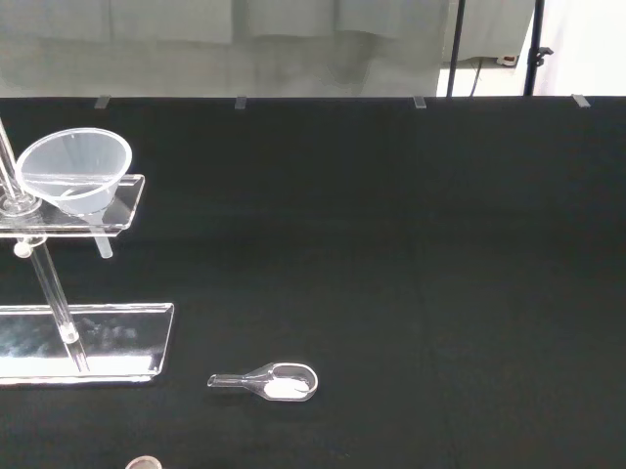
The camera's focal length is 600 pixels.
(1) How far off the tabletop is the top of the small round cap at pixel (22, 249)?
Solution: approx. 0.154 m
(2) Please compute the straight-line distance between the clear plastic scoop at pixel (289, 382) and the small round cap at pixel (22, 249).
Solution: approx. 0.269 m
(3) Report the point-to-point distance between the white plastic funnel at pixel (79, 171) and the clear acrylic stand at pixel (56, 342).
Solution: approx. 0.205 m
